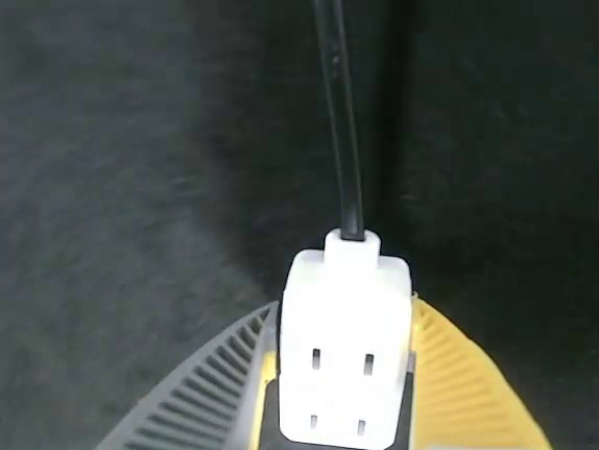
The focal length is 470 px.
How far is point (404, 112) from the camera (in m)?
0.104
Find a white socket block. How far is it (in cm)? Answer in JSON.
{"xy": [349, 292], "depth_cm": 10.5}
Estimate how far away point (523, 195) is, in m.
0.113
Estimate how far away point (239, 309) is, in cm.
12.8
